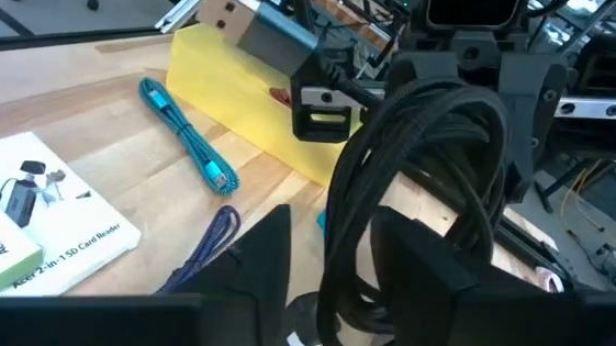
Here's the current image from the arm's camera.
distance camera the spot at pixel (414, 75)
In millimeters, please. 155 millimeters.
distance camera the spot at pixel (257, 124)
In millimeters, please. 410 millimeters.
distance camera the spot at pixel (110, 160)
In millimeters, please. 299 millimeters.
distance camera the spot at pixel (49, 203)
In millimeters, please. 227 millimeters.
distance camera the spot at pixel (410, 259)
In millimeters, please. 74 millimeters.
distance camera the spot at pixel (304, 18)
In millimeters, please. 554 millimeters.
